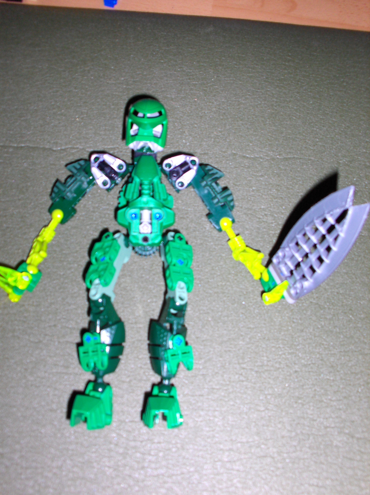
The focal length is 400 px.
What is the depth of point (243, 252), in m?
0.294
